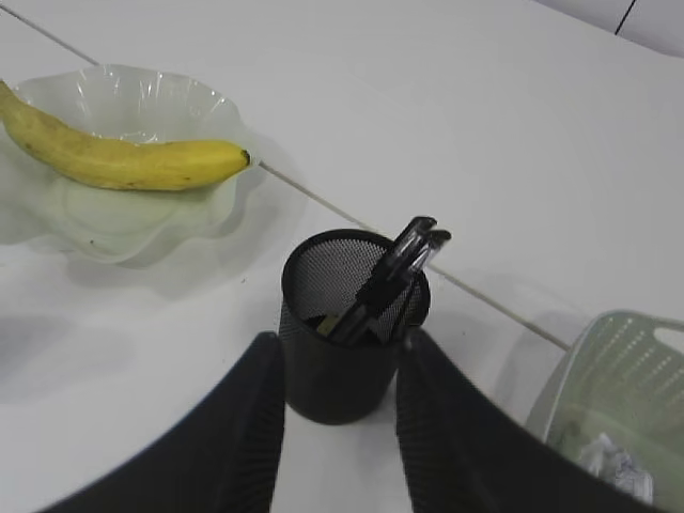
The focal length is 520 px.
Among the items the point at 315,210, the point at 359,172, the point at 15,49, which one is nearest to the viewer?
the point at 315,210

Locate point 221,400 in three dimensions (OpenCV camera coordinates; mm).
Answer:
(-20, 27, 87)

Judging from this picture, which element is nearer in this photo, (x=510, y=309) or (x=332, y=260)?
(x=332, y=260)

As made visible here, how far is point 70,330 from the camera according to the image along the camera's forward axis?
359 mm

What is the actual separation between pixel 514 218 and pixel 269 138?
24.9 cm

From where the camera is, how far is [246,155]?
1.370 feet

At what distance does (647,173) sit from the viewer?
1.833ft

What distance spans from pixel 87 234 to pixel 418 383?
38.2 cm

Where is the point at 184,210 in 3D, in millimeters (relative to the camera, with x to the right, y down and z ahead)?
(-133, -22, 440)

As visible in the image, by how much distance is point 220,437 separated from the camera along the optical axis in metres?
0.076

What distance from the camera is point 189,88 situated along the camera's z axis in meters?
0.474

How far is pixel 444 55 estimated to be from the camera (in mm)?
672

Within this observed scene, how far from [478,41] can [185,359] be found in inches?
22.41

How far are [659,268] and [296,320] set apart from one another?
36.6 cm

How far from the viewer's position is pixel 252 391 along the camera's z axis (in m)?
0.089

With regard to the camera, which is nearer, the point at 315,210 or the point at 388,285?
the point at 388,285

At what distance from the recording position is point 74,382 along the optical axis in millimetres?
336
